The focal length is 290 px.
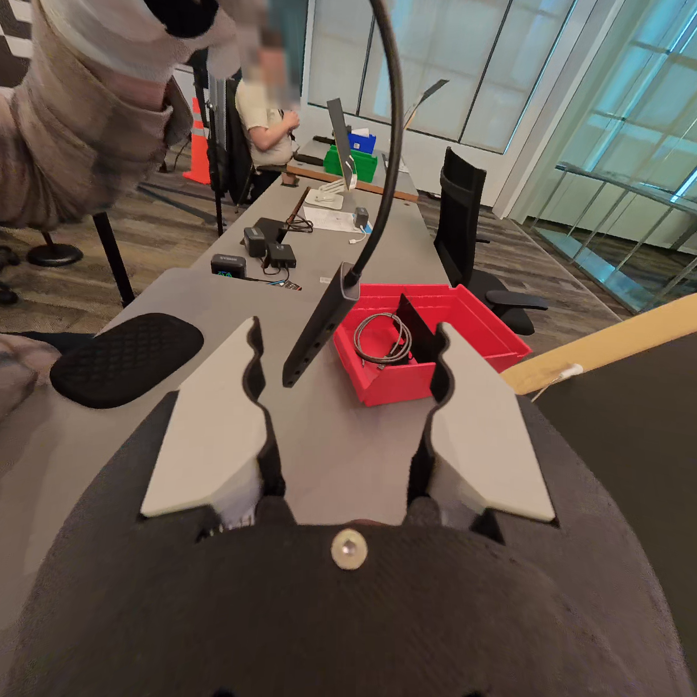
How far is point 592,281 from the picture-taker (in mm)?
3289

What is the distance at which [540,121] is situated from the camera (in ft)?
13.131

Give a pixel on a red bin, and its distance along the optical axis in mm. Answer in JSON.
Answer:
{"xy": [471, 301], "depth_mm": 604}

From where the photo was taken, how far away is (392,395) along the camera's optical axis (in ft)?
1.485

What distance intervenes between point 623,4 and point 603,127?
1144mm

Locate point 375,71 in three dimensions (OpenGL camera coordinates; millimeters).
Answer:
(350, 3636, -3841)

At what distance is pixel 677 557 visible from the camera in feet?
0.554

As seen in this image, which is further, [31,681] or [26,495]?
[26,495]

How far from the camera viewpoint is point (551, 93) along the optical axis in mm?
3880

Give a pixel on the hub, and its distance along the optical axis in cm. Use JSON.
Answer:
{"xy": [320, 331], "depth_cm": 14.0}

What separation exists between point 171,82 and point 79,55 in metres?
0.078

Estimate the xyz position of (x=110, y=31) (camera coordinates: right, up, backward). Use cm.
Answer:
(-13.9, 18.5, -17.1)

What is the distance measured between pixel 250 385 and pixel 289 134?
7.676 feet

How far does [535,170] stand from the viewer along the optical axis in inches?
166.34

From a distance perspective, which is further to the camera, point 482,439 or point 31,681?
point 482,439

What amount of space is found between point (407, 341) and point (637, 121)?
5772mm

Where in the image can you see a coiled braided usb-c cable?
(380, 339)

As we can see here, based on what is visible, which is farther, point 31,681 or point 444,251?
point 444,251

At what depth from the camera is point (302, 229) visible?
1072mm

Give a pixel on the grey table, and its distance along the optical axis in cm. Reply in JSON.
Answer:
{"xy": [339, 452], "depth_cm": 39.8}

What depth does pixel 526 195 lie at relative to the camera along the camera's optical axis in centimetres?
441.5
